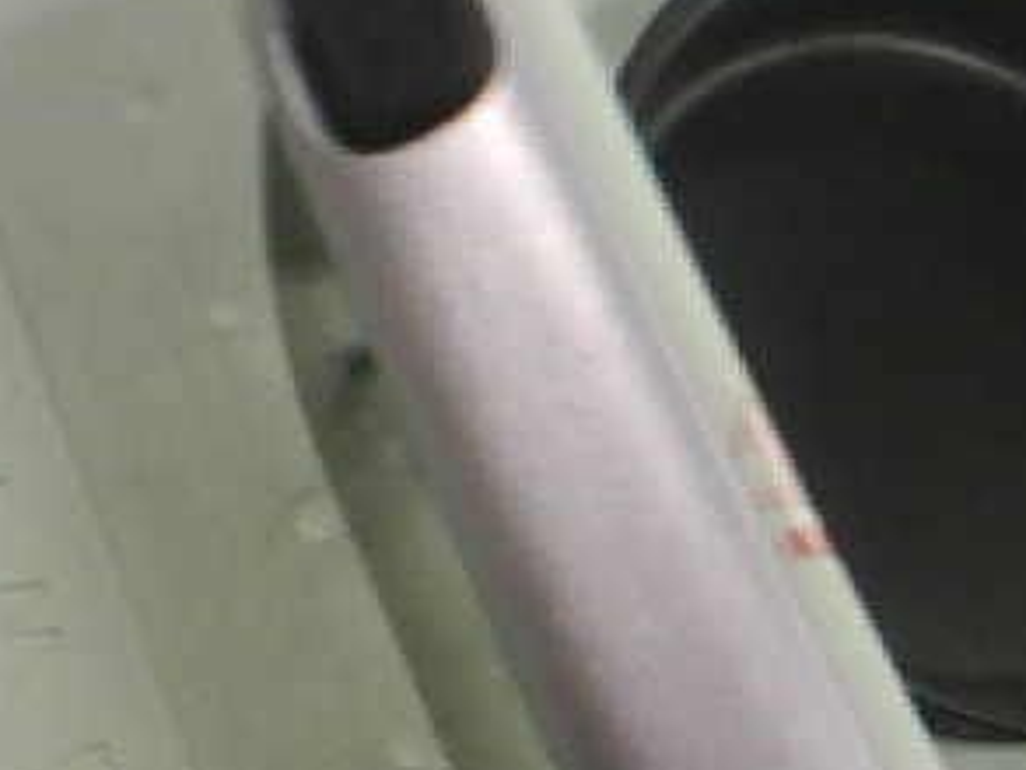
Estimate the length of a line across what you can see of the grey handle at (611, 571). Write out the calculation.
Real span ≈ 2.0 cm
Edges: (495, 622), (752, 511)
Apparent span = √((752 - 495)² + (622 - 511)²) = 280 px
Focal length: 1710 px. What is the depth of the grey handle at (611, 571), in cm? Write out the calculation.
Depth = focal length · real span / apparent span = 1710 · 2.0 / 280 = 12.2 cm
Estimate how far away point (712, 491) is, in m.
0.123
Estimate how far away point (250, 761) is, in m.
0.157
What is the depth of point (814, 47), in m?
0.330
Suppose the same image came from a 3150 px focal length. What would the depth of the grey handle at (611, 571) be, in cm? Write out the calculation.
Depth = focal length · real span / apparent span = 3150 · 2.0 / 280 = 22.5 cm
